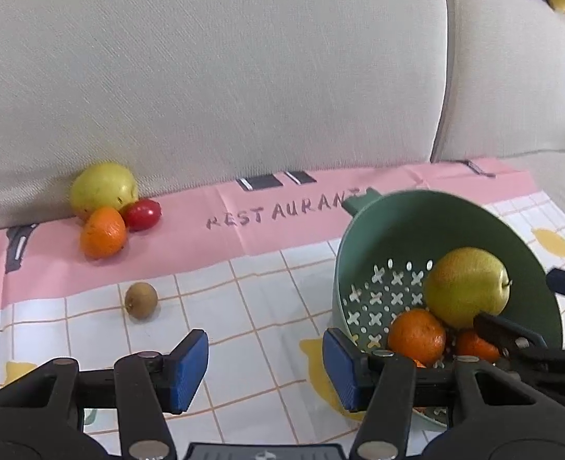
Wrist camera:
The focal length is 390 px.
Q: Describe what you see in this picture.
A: Several round fruits sit on a pink and white table covering with a grid pattern, some of them inside a green colander, with black gripper fingers along the bottom and right edges.
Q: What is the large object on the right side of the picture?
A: It is a dark green colander with fruit inside.
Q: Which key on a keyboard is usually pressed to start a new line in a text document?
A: The Enter key
Q: I want to know how far the brown kiwi near (142, 299) is from the camera. Report lengths in centimeters.
A: Roughly 28.0 centimetres.
Q: How much is the distance from the beige sofa near (210, 80) to the green perforated plastic colander near (446, 230)? Report lengths in centimeters.
A: Estimated: 26.7 centimetres.
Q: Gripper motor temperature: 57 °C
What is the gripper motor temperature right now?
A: 57 °C
